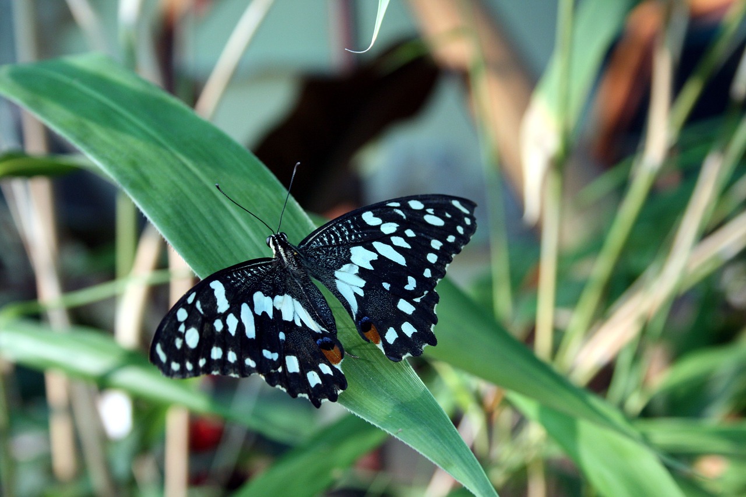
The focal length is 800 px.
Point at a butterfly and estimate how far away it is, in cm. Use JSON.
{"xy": [298, 310], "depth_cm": 19.6}
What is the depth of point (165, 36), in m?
0.291
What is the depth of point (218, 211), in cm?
15.7
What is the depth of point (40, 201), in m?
0.272
